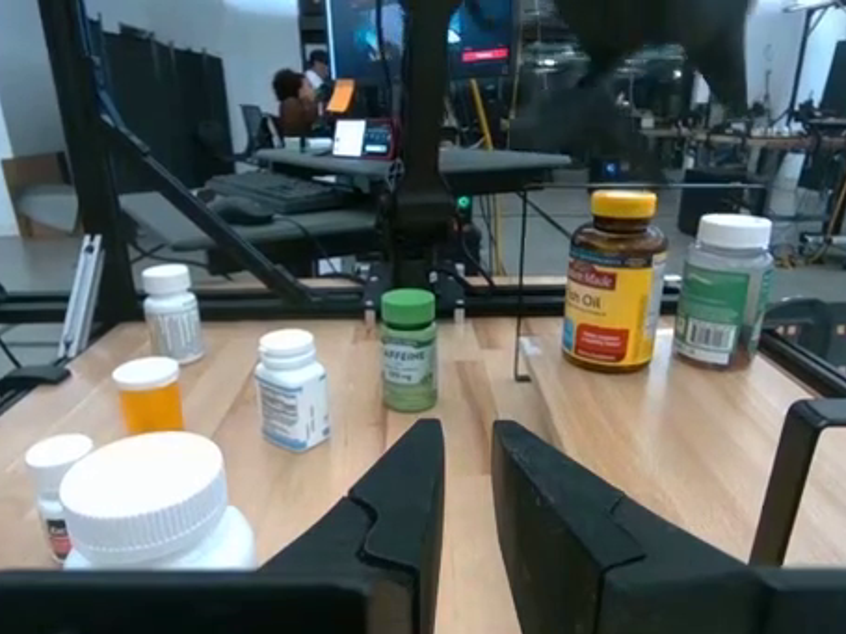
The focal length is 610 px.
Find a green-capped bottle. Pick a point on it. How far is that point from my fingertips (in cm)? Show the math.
Where the fingertips would meet: at (474, 440), depth ≈ 10.9 cm
Green-capped bottle: at (409, 303), depth ≈ 48.6 cm
Forward = object depth − fingertip depth = 48.6 − 10.9 = 37.7 cm
Right of the fingertips ≈ -1.5 cm
Down from the fingertips ≈ -4.5 cm
Straight-line distance = √(forward² + right² + down²) = √(37.7² + (-1.5)² + (-4.5)²) = 38.0 cm
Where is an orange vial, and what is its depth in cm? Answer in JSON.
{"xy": [145, 378], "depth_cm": 42.6}
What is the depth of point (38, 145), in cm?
441.8
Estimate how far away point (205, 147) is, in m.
5.021
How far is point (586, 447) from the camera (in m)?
0.376
